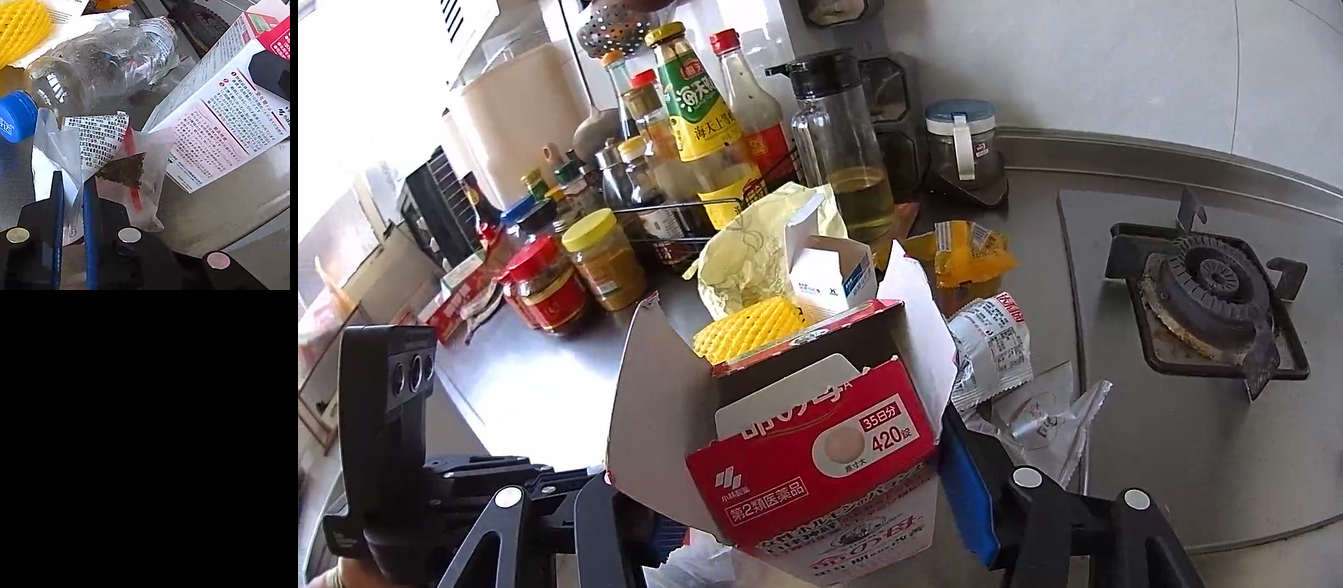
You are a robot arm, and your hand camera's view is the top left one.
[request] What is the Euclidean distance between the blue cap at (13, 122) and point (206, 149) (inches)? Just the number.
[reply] 4.9
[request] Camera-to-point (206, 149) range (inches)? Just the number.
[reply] 7.5
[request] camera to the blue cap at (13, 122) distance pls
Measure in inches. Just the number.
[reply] 6.1
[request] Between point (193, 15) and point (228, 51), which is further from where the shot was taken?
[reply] point (193, 15)
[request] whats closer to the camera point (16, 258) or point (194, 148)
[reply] point (16, 258)
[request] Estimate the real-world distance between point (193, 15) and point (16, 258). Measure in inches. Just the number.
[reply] 19.0
